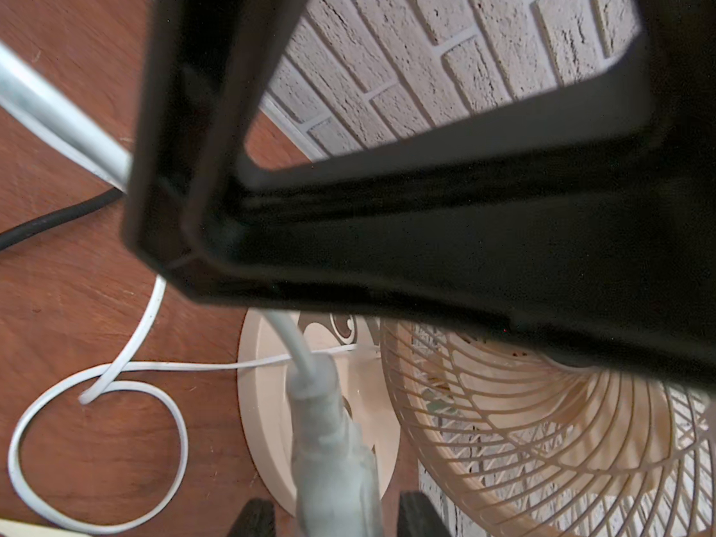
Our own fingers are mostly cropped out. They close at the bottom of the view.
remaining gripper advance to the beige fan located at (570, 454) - 10.6 cm
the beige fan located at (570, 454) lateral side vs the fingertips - Right
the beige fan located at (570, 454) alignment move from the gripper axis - 12.2 cm to the right; 10.1 cm down
